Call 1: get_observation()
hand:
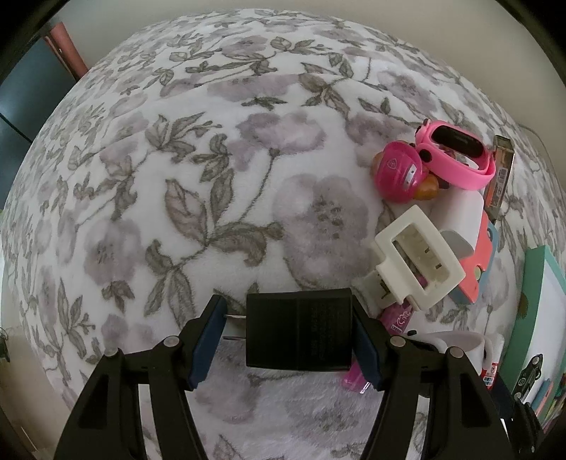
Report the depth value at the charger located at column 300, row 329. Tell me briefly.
94 mm from the camera.
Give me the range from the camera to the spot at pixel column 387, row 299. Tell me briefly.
116 mm.
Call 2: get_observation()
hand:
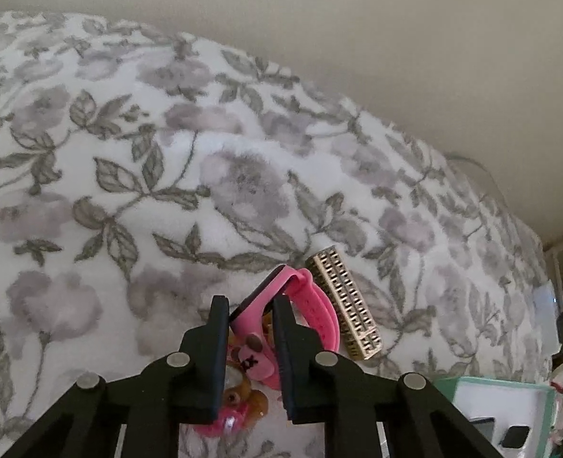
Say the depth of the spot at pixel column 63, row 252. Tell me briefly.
146 mm from the camera.
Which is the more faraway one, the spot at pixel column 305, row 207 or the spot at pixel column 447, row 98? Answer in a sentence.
The spot at pixel column 447, row 98 sits farther back.
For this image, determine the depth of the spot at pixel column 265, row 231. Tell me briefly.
Roughly 205 mm from the viewpoint.
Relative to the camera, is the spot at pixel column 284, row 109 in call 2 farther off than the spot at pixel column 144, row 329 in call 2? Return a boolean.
true
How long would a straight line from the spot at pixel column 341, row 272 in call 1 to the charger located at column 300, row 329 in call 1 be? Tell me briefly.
~47 mm
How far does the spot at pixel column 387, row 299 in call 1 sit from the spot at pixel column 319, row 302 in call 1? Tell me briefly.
Roughly 50 mm in a straight line.
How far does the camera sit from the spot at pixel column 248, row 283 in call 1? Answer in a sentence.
The camera is 125 mm from the spot at pixel column 248, row 283 in call 1.
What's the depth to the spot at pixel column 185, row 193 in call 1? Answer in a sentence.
The camera is 139 mm from the spot at pixel column 185, row 193 in call 1.
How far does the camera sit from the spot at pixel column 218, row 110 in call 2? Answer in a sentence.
Its depth is about 243 mm.
